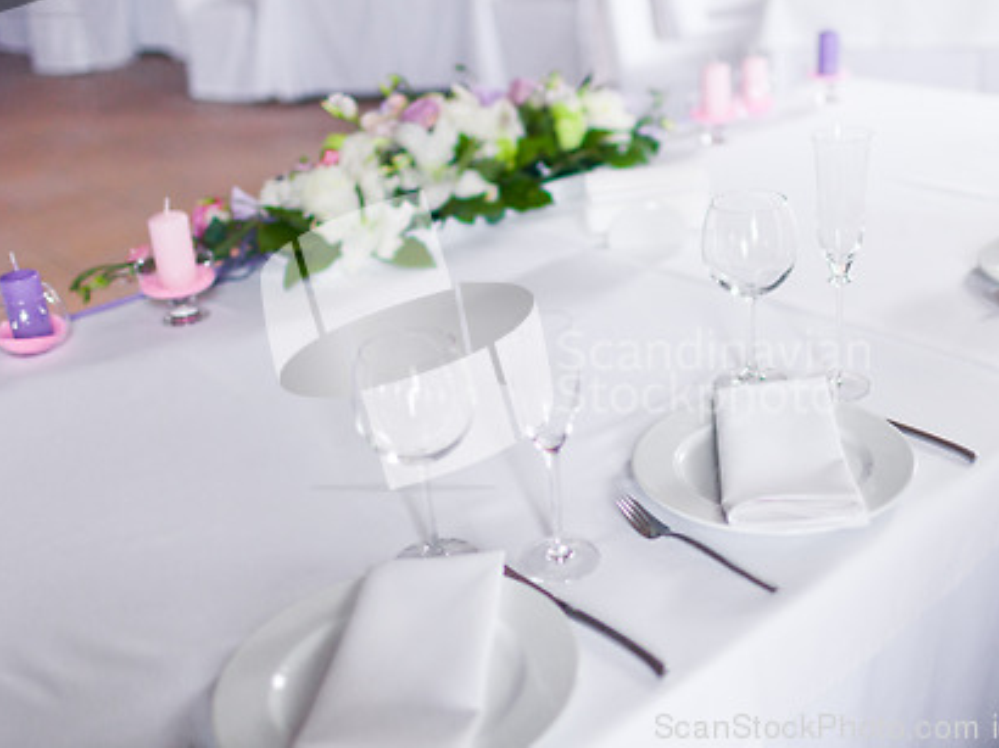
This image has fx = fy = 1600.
A straight line from the silver fork at 661,529 to the spot at 527,132 would be 0.87 m long.
A straight line from the stemmed wine glass at 841,227 to the flower arrangement on table at 417,159 would be 0.58 m long.
A straight line from the white dinner plate at 698,466 to the silver knife at 593,622 would be 0.22 m long.
A straight line from the spot at 678,281 to the spot at 230,581 would be 0.67 m long.
The distance from the camera to the flower arrangement on table is 1.86 m.
The distance between the lens and the spot at 527,132 is 2.02 m.
The camera sees the silver fork at 661,529 at a depth of 1.27 m.
From the lens, the white dinner plate at 698,466 is about 1.34 m away.
